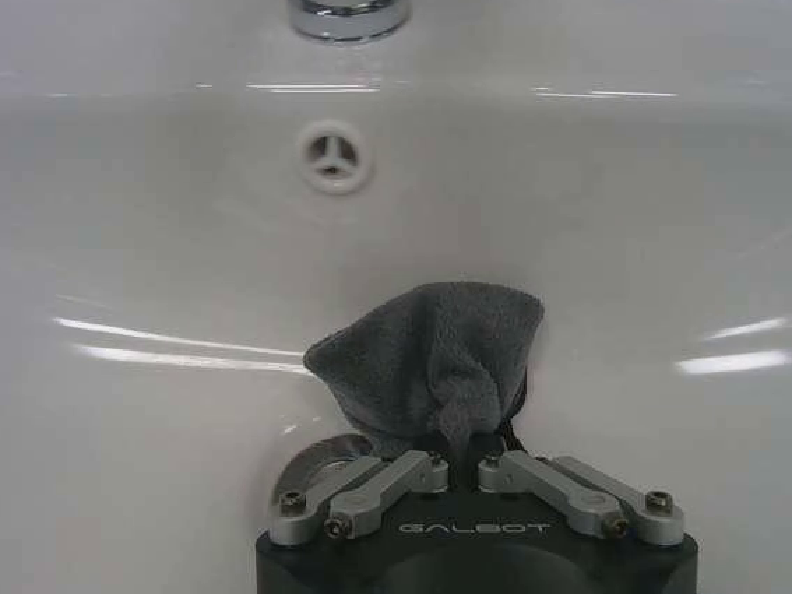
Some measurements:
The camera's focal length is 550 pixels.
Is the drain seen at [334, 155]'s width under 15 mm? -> no
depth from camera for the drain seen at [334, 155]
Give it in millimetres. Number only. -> 210
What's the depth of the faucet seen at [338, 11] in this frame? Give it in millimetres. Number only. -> 209
